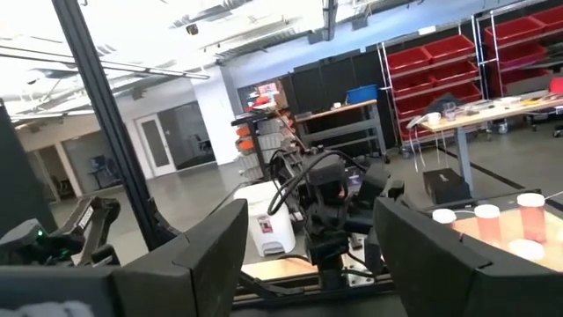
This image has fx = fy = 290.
What is the range offset of pixel [73, 165] behind pixel [370, 174]? Give it in metres.
About 4.47 metres
I'd like the distance from the camera to pixel [245, 140]. Give it in metres.
About 2.64 metres
Using depth, how far is pixel [372, 30] from pixel [141, 250]? Give it in metres.
About 4.58 metres
From this vantage point, how far off is pixel [372, 30]? Give it in metres.
About 4.53 metres
What's the z-distance of pixel [136, 174] from the camera? Give it in metres.
About 0.60 metres
In this image, which is closer: pixel [418, 108] or pixel [141, 250]?
Pixel [141, 250]
Give the 3D distance separating pixel [245, 140] and pixel [418, 108]. Give it in metres.
About 2.68 metres
If you stretched a string from pixel [73, 165] straight to pixel [136, 174], how long would it be? Give it in metres.
About 5.44 metres
